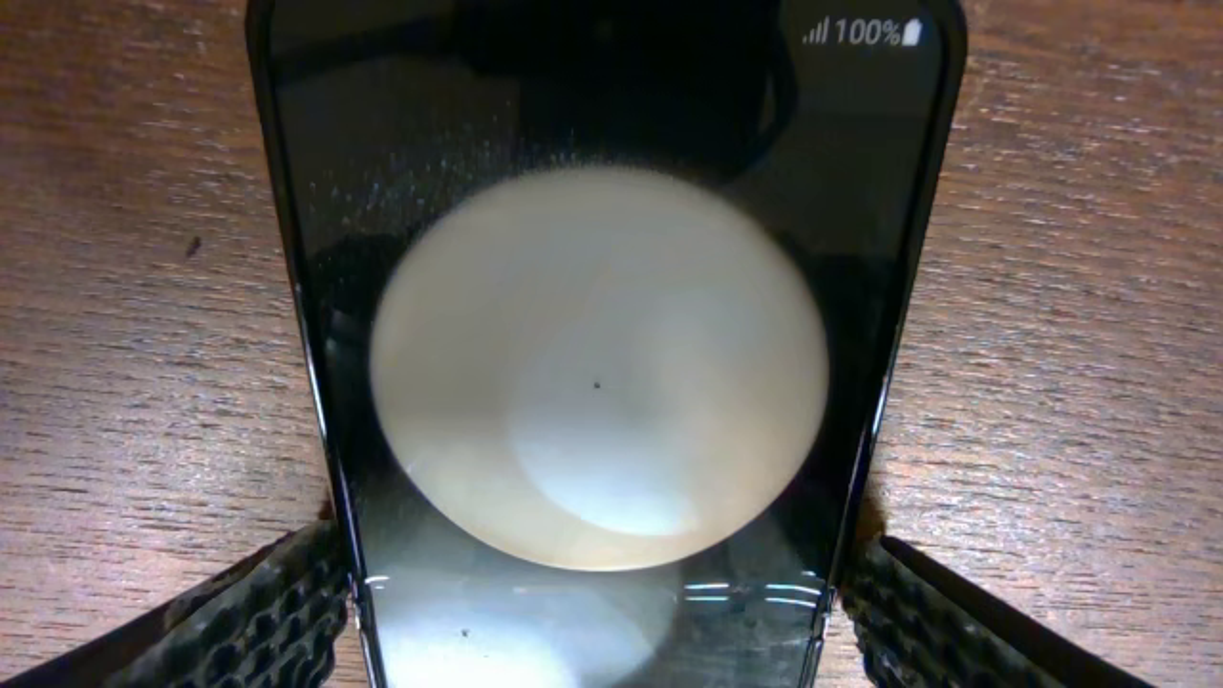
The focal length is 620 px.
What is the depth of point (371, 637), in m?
0.095
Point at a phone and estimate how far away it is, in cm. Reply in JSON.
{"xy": [597, 228], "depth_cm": 6.9}
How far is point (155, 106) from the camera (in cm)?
7.1
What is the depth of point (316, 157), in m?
0.068
